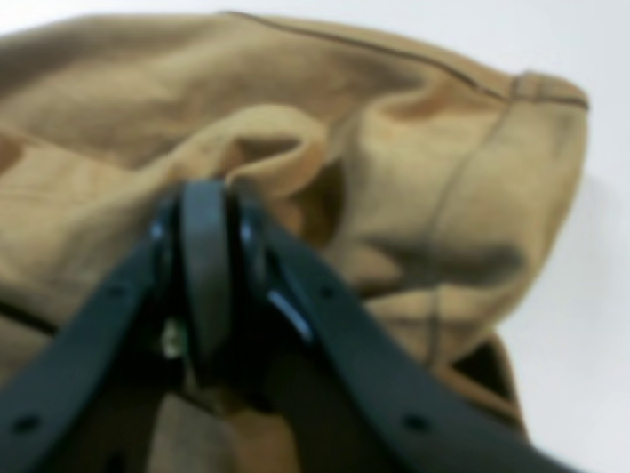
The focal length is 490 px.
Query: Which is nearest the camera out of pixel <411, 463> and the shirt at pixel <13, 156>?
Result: pixel <411, 463>
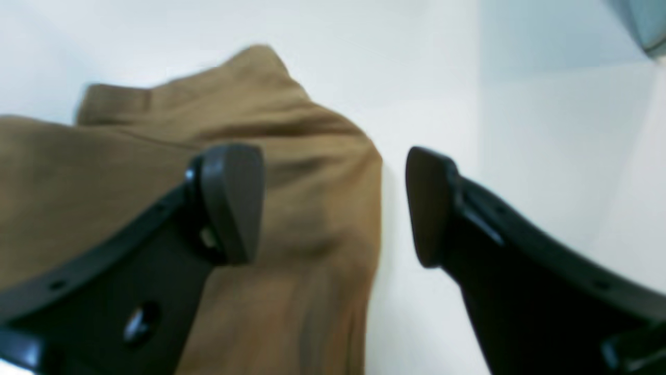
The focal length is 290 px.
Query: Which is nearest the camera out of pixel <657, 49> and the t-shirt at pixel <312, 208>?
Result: the t-shirt at pixel <312, 208>
